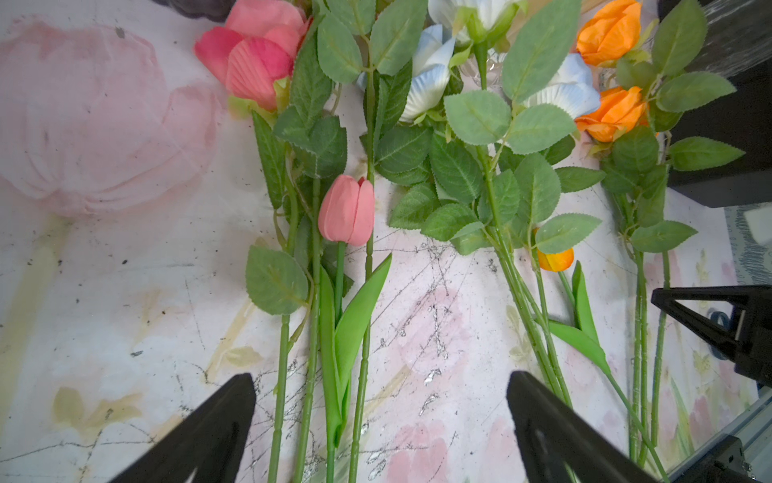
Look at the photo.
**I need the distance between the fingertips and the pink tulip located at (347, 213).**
The pink tulip located at (347, 213) is 10.2 centimeters away.

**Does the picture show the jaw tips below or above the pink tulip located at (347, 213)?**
In the picture, the jaw tips are below the pink tulip located at (347, 213).

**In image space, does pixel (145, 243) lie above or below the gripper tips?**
Pixel (145, 243) appears above the gripper tips in the image.

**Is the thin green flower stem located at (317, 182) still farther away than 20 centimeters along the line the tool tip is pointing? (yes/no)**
No

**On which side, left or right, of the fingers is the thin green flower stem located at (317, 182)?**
I'm going with left.

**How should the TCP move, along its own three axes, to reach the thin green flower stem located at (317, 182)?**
The hand-frame displacement from the fingertips to the thin green flower stem located at (317, 182) is 4.4 centimeters left, 3.4 centimeters up and 12.1 centimeters forward.

